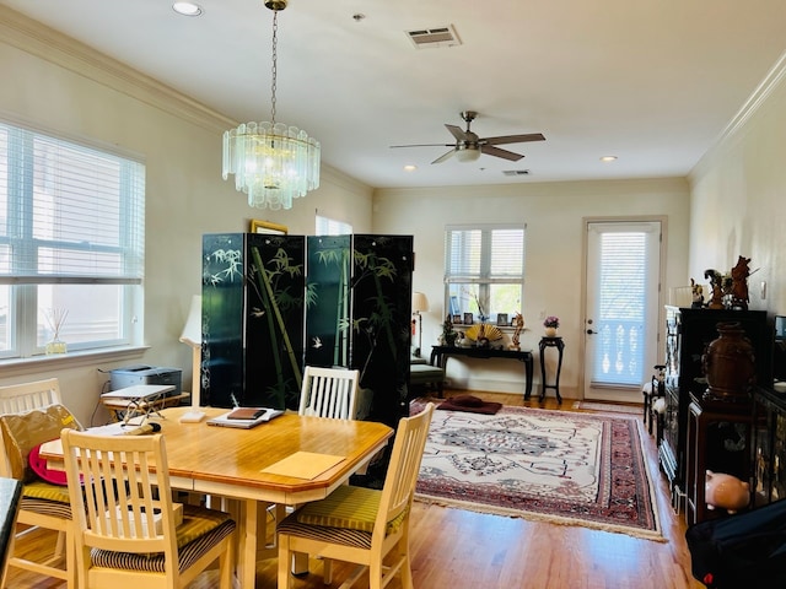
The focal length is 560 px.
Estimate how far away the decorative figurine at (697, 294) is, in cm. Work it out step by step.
Endpoints: (692, 278), (694, 307)
Actual size ≈ 23.0 cm
Size in the image = √((694 - 692)² + (307 - 278)²) = 29 px
Depth = focal length × actual size / size in the image = 560 × 23.0 / 29 = 444.1 cm
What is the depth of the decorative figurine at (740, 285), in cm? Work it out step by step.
Endpoints: (741, 255), (739, 307)
Actual size ≈ 34.5 cm
Size in the image = √((741 - 739)² + (307 - 255)²) = 52 px
Depth = focal length × actual size / size in the image = 560 × 34.5 / 52 = 371.5 cm
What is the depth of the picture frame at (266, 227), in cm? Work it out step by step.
Endpoints: (249, 226), (288, 228)
Actual size ≈ 38.9 cm
Size in the image = √((288 - 249)² + (228 - 226)²) = 39 px
Depth = focal length × actual size / size in the image = 560 × 38.9 / 39 = 558.6 cm
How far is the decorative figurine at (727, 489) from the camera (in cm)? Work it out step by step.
Endpoints: (704, 492), (750, 492)
Actual size ≈ 24.0 cm
Size in the image = 750 - 704 = 46 px
Depth = focal length × actual size / size in the image = 560 × 24.0 / 46 = 292.2 cm
